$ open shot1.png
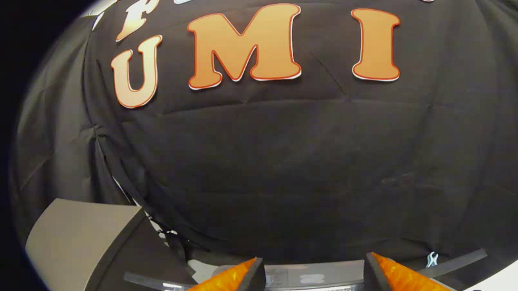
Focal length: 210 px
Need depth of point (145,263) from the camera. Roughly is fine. 24 cm
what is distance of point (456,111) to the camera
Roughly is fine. 49 cm
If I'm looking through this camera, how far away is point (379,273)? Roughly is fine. 9 cm
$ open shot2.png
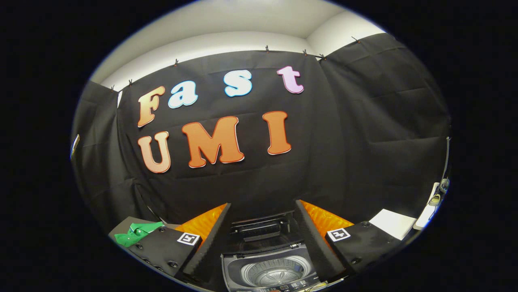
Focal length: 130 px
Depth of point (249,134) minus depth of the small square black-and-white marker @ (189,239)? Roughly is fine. 77 cm
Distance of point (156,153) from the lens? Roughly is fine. 76 cm
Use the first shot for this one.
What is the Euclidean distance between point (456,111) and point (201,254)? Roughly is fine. 162 cm
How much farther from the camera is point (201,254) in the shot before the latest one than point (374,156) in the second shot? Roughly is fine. 48 cm
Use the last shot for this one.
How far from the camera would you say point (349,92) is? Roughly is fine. 79 cm
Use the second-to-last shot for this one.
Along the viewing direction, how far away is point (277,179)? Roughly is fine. 74 cm
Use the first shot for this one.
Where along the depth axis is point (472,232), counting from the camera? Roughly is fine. 51 cm
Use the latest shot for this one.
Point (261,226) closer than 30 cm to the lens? No
